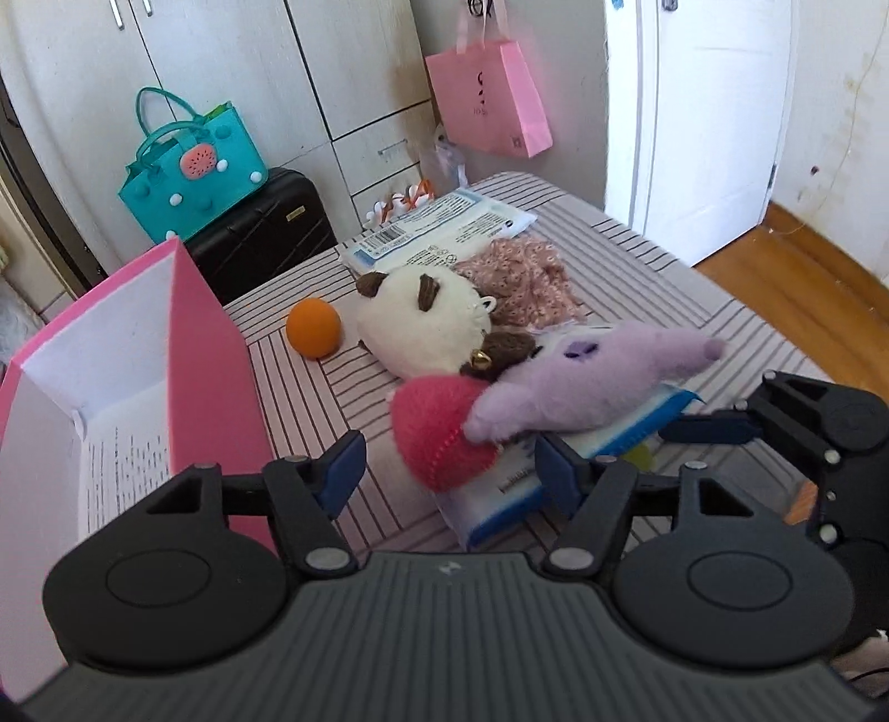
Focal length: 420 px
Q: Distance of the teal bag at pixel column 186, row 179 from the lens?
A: 0.675 m.
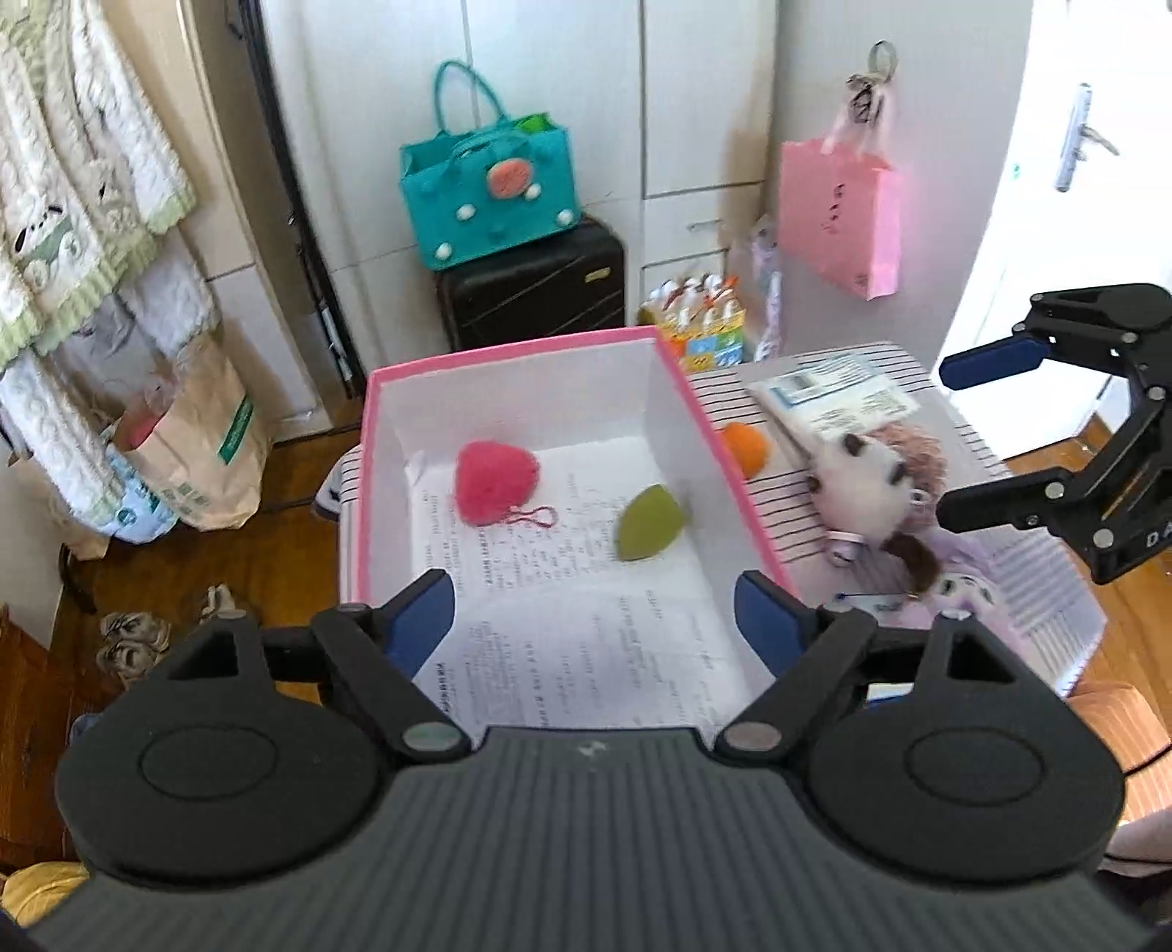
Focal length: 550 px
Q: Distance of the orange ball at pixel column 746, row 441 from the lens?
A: 0.406 m.
